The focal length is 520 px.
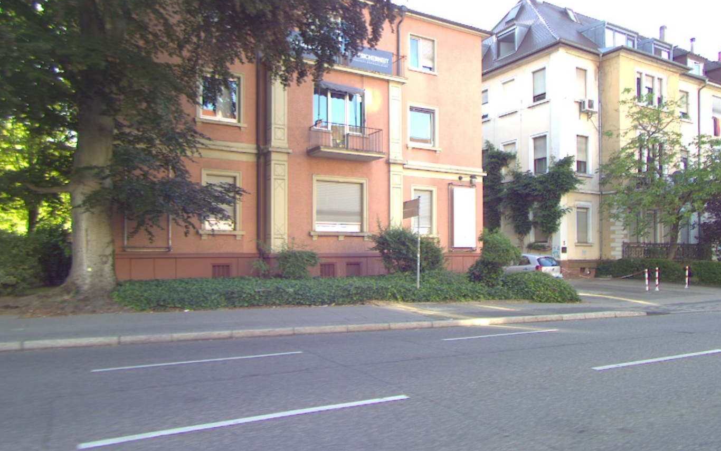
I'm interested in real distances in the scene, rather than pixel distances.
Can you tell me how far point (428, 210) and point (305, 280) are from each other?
956 centimetres

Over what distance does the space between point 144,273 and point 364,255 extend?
823 centimetres

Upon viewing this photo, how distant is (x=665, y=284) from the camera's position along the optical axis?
21.1m

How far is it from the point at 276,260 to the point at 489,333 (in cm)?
897

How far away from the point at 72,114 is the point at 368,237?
10862 millimetres

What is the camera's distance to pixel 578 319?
11.4 meters

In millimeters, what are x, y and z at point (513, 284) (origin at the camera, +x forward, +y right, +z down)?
(16297, 4822, 1798)

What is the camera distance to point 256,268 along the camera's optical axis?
1880 cm

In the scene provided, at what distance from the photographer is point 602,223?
2843 centimetres

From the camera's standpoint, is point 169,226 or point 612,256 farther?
point 612,256

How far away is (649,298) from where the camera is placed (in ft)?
53.8

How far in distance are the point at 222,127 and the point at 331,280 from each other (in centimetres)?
706

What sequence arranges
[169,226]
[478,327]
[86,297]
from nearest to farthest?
[478,327] < [86,297] < [169,226]

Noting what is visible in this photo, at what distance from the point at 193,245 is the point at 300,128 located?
554 centimetres

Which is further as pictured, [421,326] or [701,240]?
[701,240]

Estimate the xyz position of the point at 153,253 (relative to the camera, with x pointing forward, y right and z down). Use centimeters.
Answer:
(1709, -678, 87)

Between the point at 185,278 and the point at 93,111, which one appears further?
the point at 185,278

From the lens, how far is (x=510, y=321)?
36.8ft

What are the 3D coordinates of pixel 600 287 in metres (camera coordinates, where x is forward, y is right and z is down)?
(20.27, 9.45, 2.33)

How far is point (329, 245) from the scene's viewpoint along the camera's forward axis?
1968 cm

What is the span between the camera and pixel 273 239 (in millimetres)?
18390

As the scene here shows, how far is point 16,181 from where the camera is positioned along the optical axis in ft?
47.9

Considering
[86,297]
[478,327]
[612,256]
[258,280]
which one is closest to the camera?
[478,327]
